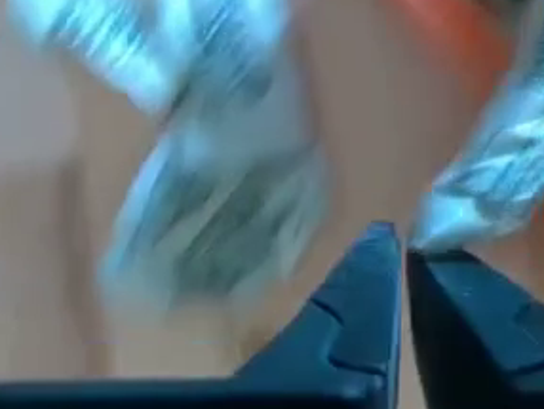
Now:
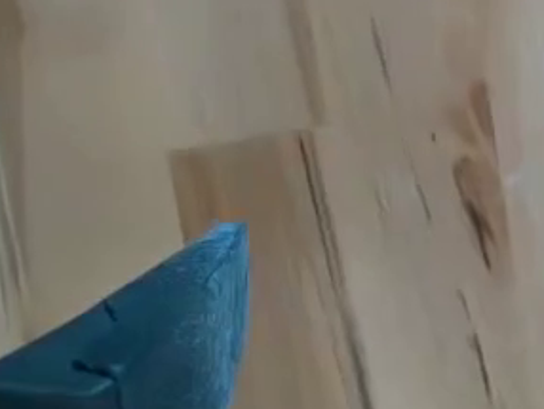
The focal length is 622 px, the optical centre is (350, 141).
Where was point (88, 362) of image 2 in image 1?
on the gripper
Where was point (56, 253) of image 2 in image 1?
out of view
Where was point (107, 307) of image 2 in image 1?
on the gripper
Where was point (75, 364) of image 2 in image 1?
on the gripper
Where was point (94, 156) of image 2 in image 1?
out of view
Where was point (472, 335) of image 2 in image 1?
out of view
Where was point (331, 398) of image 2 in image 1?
out of view
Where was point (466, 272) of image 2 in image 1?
out of view
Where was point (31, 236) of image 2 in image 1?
out of view
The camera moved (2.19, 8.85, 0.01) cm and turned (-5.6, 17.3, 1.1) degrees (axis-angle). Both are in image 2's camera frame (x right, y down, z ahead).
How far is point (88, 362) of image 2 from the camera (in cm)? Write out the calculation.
Match in image 1: it moves with the camera, so can't triangulate
Depth ≈ 6.1 cm
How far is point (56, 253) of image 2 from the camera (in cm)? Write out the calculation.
Match in image 1: out of view, so can't triangulate
Depth ≈ 16.7 cm
